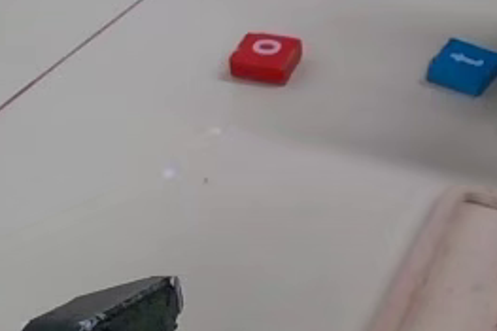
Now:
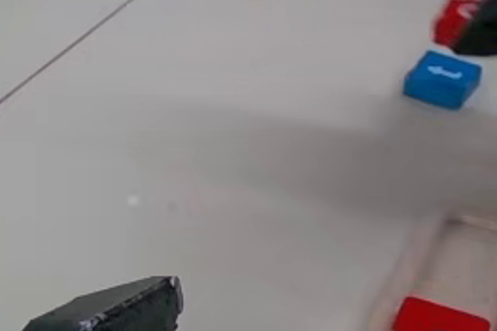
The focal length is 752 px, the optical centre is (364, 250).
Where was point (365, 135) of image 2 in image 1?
[389, 118]
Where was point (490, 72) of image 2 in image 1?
out of view
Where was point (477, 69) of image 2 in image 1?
out of view
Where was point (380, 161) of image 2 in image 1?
[403, 143]
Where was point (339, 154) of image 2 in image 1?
[363, 135]
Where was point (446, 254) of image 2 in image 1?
[465, 232]
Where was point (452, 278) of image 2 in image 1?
[470, 255]
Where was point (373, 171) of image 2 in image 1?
[396, 152]
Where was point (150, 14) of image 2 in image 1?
out of view
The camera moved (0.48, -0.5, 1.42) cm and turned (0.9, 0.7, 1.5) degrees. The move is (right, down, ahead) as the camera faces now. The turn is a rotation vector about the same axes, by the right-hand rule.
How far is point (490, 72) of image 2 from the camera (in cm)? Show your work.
Match in image 1: out of view, so can't triangulate
Depth by eye ≈ 37.9 cm
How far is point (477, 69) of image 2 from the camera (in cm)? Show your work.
Match in image 1: out of view, so can't triangulate
Depth by eye ≈ 35.8 cm
